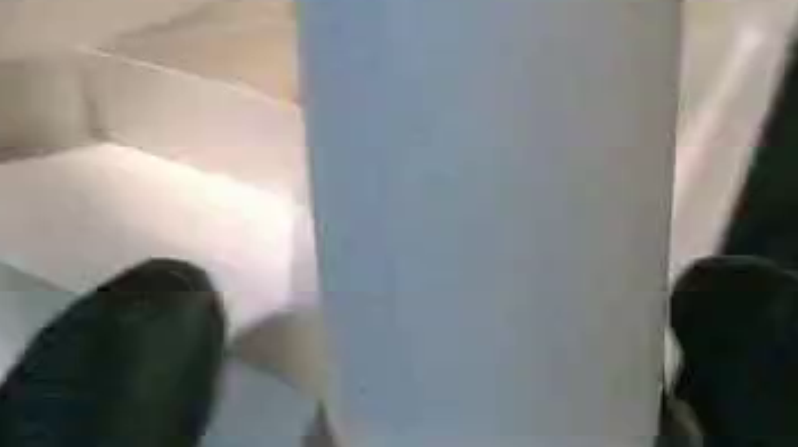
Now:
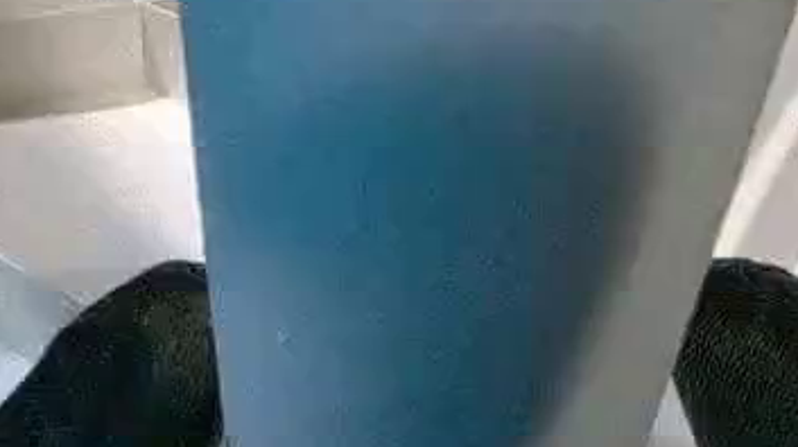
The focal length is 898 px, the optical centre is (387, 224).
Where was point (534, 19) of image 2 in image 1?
out of view
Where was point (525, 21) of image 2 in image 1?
out of view
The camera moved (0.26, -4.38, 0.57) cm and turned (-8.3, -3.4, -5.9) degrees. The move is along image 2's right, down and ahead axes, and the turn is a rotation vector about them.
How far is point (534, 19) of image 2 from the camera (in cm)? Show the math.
Same point in image 1: out of view, so can't triangulate
Depth ~ 5.2 cm
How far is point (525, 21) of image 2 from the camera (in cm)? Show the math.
Same point in image 1: out of view, so can't triangulate
Depth ~ 5.2 cm
